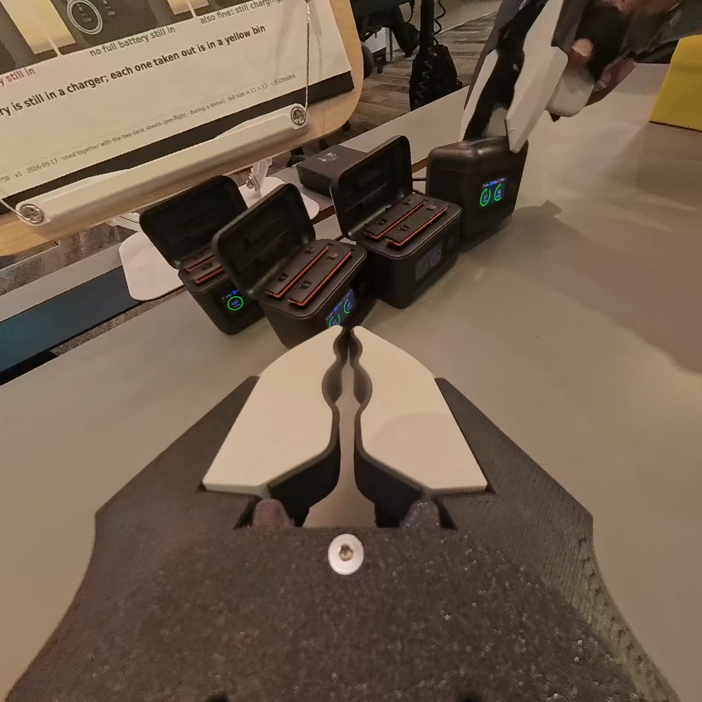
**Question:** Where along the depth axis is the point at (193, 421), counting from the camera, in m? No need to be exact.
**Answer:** 0.20

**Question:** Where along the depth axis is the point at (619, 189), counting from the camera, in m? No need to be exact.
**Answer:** 0.28

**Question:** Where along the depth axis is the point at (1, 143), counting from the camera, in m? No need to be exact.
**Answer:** 0.18

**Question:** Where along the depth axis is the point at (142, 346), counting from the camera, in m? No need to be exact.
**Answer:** 0.26

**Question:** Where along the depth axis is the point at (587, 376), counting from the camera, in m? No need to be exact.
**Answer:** 0.17

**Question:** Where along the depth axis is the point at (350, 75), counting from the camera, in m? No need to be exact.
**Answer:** 0.24

